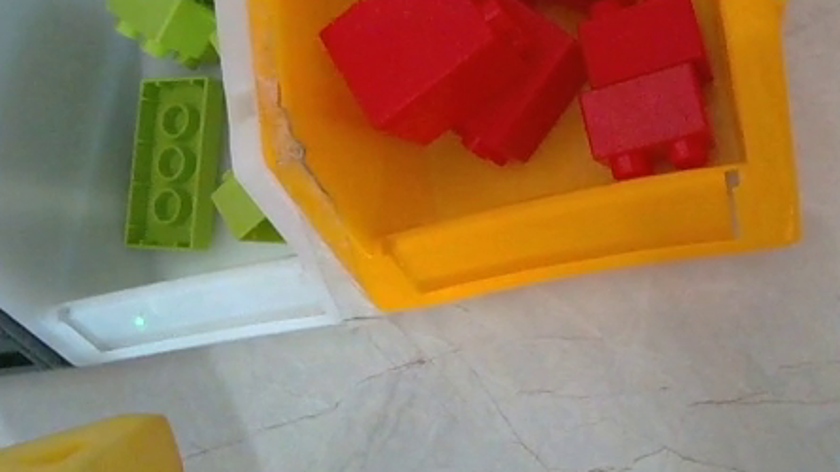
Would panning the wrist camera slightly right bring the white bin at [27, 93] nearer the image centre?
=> no
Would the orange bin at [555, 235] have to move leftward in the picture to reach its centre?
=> yes
